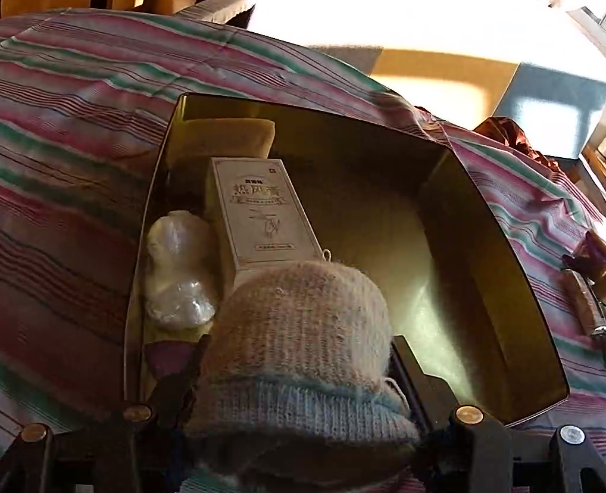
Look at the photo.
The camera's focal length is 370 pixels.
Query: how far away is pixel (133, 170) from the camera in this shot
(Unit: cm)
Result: around 27.2 cm
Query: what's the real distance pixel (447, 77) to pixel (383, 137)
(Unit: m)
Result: around 0.737 m
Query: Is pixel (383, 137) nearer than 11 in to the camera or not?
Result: no
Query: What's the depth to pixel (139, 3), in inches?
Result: around 39.8 in
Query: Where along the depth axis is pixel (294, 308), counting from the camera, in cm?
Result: around 9.5 cm
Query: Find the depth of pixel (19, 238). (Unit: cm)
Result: around 19.8 cm
